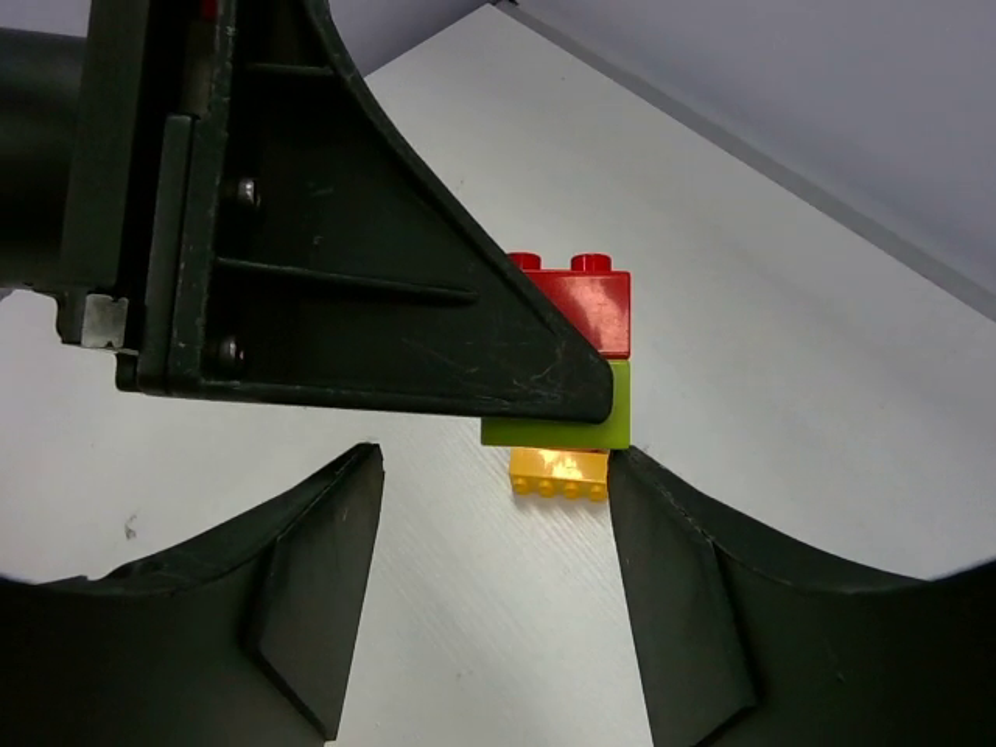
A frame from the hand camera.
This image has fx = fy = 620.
Q: If a second camera were placed far out along the first camera's view direction, facing back at it, which object would it see as more distant, the lime green lego at (500, 431) or the yellow lego at (551, 473)?
a) the yellow lego b) the lime green lego
A: b) the lime green lego
Q: Suppose a lens blur is added that grows stronger with distance from the camera. Which of the yellow lego at (551, 473) or the lime green lego at (500, 431) would be less blurred?
a) the lime green lego b) the yellow lego
A: a) the lime green lego
